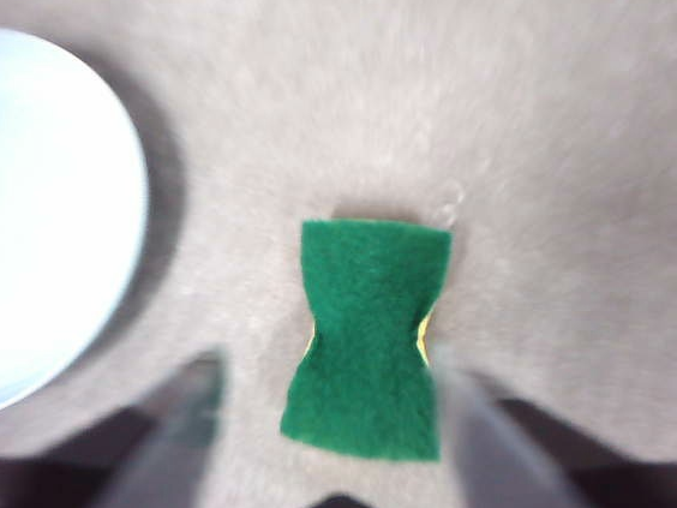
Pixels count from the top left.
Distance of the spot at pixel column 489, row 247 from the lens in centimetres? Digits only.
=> 26.7
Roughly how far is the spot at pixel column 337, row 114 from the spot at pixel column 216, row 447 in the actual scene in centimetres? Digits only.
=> 17.9
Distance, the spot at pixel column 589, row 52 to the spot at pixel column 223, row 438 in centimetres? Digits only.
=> 26.8
